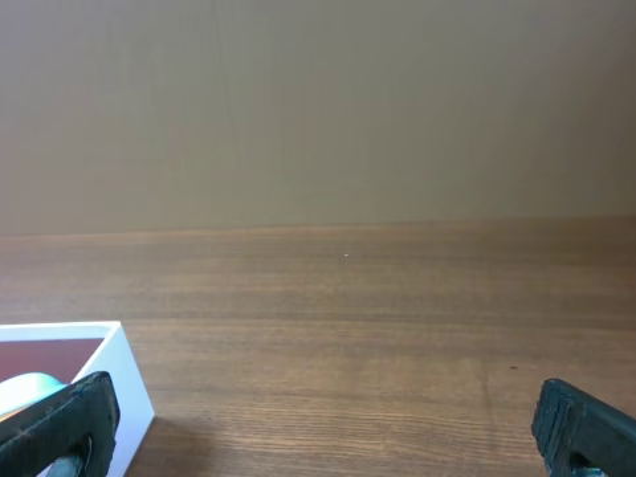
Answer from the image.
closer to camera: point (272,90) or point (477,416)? point (477,416)
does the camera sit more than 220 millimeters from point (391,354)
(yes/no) yes
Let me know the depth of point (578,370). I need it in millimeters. 338 millimeters
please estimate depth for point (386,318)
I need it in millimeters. 425 millimeters
